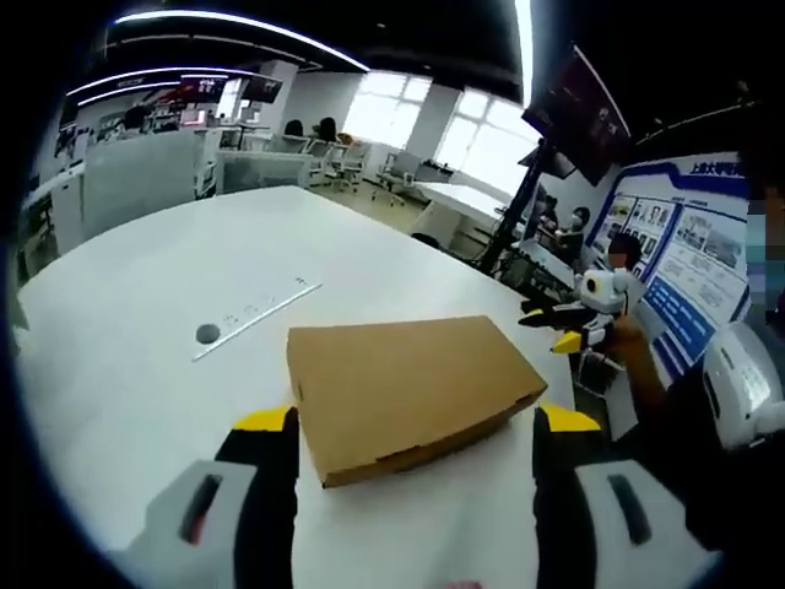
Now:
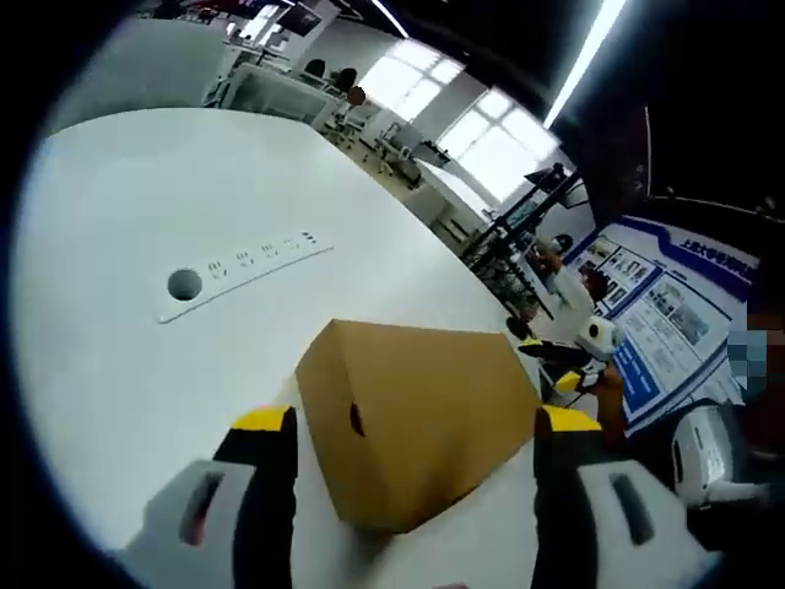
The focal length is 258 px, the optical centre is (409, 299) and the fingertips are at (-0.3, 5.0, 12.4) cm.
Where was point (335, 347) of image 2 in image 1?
[309, 349]
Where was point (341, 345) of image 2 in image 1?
[315, 346]
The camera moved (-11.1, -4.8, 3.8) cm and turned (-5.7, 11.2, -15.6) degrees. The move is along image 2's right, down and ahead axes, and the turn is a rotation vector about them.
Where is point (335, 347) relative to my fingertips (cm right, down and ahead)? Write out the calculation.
In image 1: (309, 349)
Lens distortion: too large to triangulate
Depth ~ 17.7 cm
Right of the camera ~ -5.3 cm
Down from the camera ~ 3.4 cm
From the fingertips = (right, down, depth) - fingertips = (-5.3, 3.4, 17.7) - (-0.3, 5.0, 12.4) = (-5.0, -1.6, 5.3) cm
Between the fingers? no
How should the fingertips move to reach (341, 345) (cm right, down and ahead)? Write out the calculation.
In image 1: (315, 346)
Lens distortion: too large to triangulate
Depth ~ 17.5 cm
Right of the camera = (x - centre x) * depth / focal length = (341 - 409) * 17.5 / 258 = -4.6 cm
Down from the camera = (y - centre y) * depth / focal length = (345 - 299) * 17.5 / 258 = 3.1 cm
From the fingertips = (right, down, depth) - fingertips = (-4.6, 3.1, 17.5) - (-0.3, 5.0, 12.4) = (-4.3, -1.9, 5.1) cm
Between the fingers? no
